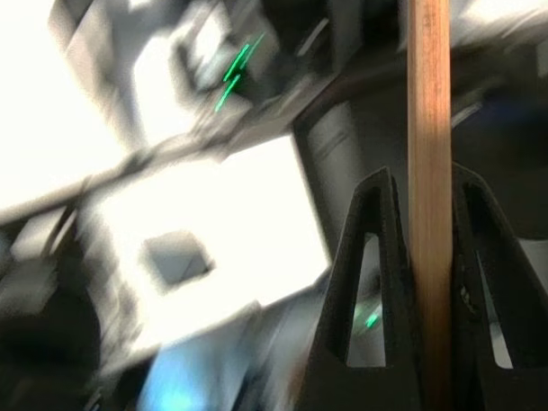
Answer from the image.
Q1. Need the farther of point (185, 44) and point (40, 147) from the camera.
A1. point (40, 147)

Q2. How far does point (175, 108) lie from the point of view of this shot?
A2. 77.6 centimeters

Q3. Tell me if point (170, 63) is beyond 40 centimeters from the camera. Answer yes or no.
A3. yes

